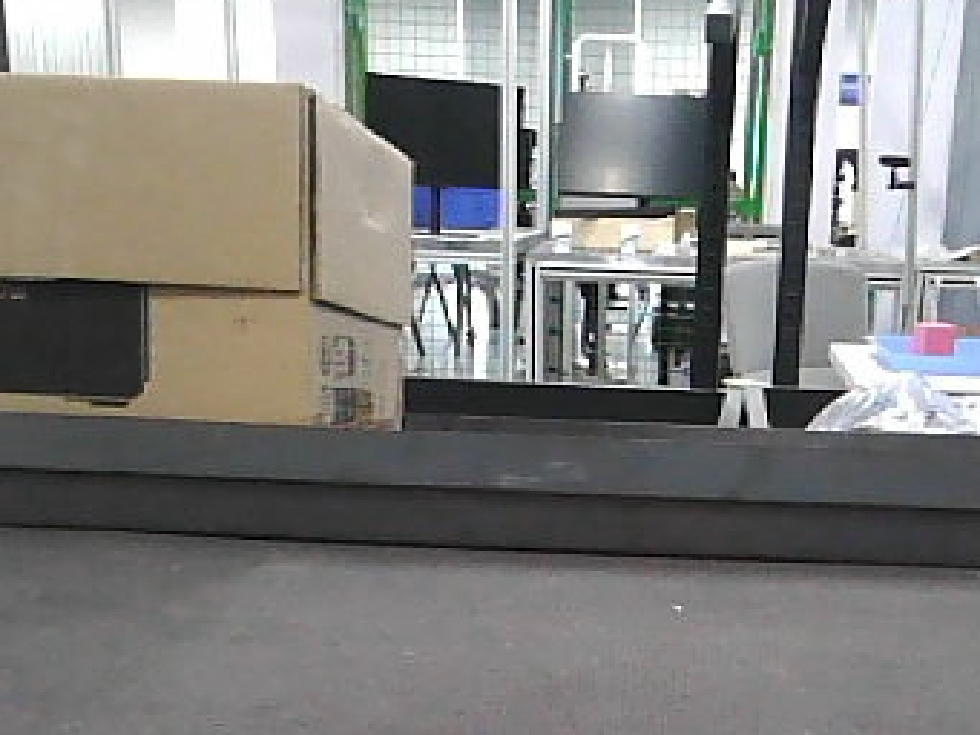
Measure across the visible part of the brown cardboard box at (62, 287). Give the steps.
Physical span: about 21.6 cm
Edge pixels: (58, 408), (70, 78)
Apparent span = sqrt((70 - 58)^2 + (408 - 78)^2) = 330 px
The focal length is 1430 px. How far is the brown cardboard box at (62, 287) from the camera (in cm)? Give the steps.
Distance = focal length * physical span / apparent span = 1430 * 21.6 / 330 = 93.6 cm
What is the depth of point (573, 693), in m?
0.70
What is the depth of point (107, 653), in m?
0.74
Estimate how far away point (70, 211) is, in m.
0.96
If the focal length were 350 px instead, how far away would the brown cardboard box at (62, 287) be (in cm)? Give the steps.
Distance = focal length * physical span / apparent span = 350 * 21.6 / 330 = 22.9 cm
